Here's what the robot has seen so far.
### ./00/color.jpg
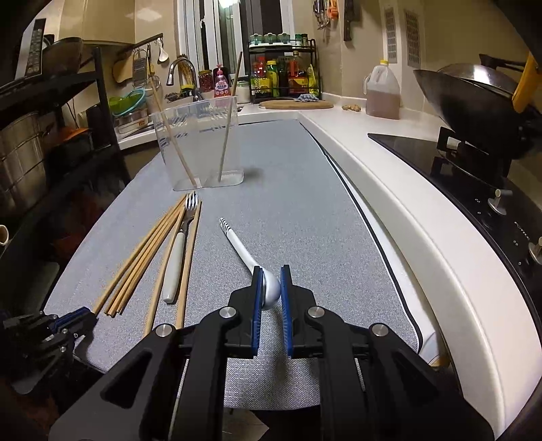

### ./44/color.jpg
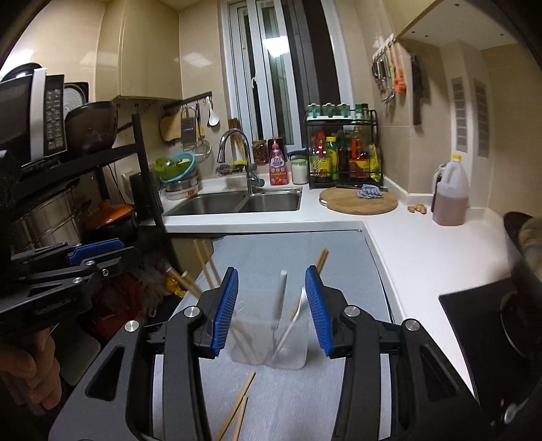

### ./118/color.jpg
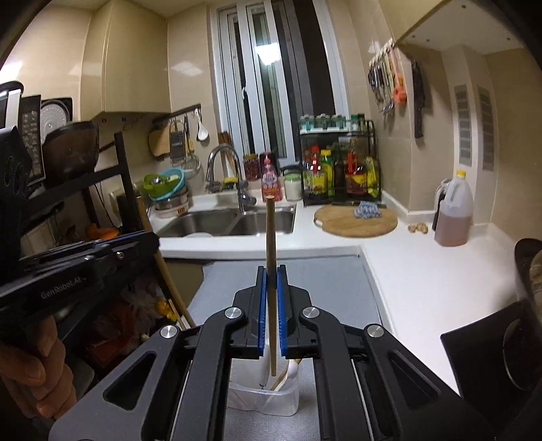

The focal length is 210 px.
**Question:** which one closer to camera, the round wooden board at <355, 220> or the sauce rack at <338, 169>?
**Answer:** the round wooden board

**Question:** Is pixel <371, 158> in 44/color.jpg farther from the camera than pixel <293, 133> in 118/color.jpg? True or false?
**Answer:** false

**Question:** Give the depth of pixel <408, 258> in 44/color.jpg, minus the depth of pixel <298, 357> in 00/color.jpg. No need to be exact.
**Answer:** 37 cm

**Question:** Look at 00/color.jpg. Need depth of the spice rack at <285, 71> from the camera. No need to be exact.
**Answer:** 98 cm

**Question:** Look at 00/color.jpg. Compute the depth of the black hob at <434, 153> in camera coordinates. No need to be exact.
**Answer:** 32 cm

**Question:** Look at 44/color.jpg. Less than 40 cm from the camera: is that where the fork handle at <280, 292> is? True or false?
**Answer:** true

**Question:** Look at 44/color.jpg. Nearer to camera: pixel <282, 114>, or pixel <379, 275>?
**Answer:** pixel <379, 275>

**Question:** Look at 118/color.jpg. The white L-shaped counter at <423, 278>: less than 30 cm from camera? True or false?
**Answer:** false

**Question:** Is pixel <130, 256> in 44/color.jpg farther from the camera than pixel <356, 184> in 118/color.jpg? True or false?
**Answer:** false

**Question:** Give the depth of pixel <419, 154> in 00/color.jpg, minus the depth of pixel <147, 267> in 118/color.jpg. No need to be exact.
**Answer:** -48 cm

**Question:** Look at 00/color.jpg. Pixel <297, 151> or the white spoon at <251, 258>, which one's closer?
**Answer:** the white spoon at <251, 258>

